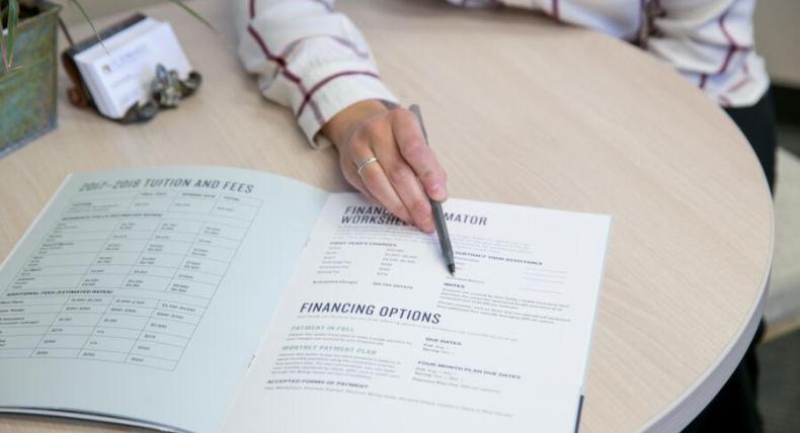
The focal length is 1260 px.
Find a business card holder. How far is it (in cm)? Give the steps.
Pixel: (158, 86)
Edges: (61, 59), (191, 94)
Size in the image = √((191 - 61)² + (94 - 59)²) = 135 px
Actual size ≈ 11.9 cm
Distance = focal length × actual size / size in the image = 1260 × 11.9 / 135 = 111.1 cm
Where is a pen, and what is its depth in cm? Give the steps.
Pixel: (438, 209)
Edges: (414, 104), (453, 274)
Size in the image = √((453 - 414)² + (274 - 104)²) = 174 px
Actual size ≈ 12.9 cm
Distance = focal length × actual size / size in the image = 1260 × 12.9 / 174 = 93.4 cm
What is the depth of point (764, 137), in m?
1.221
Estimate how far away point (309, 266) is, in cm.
93.5
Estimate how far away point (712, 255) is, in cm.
91.5
